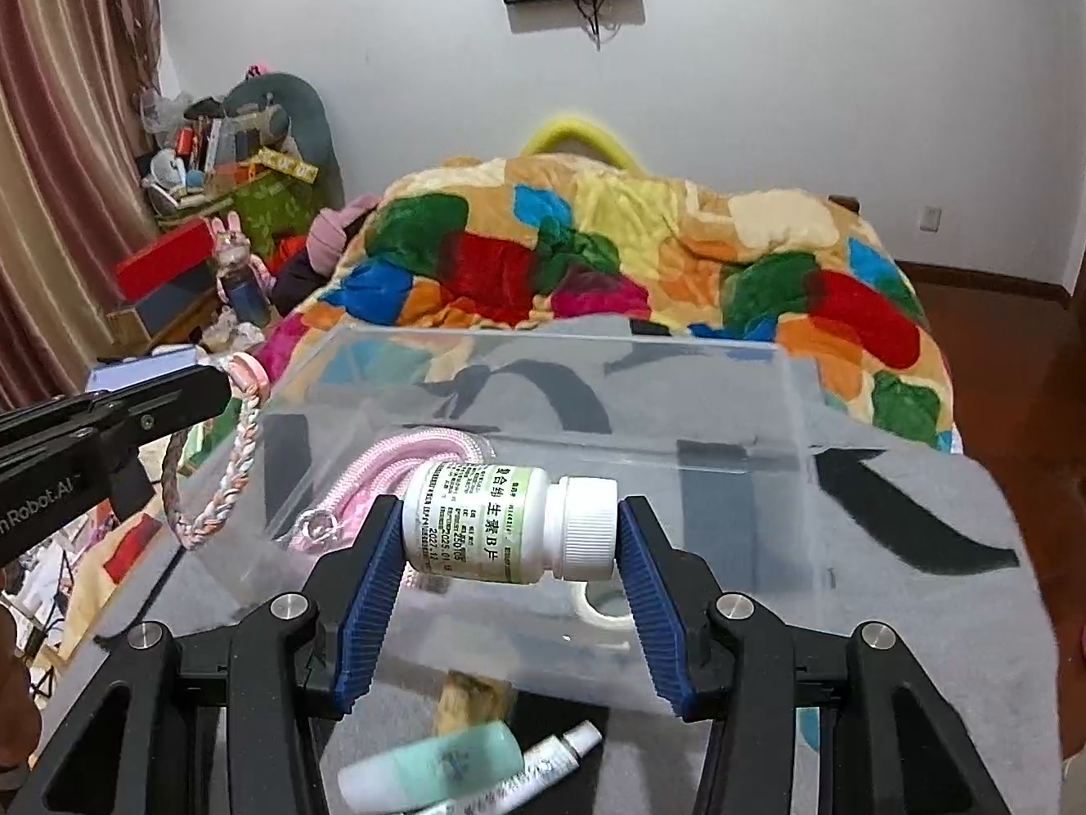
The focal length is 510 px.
distance from camera to the grey blanket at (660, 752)?
Answer: ~14.7 cm
Report the depth value at the white pill bottle.
Answer: ~11.0 cm
Quick check: width of the white pill bottle?
Answer: ~2.7 cm
Please, the length of the white pill bottle?
Answer: ~4.8 cm
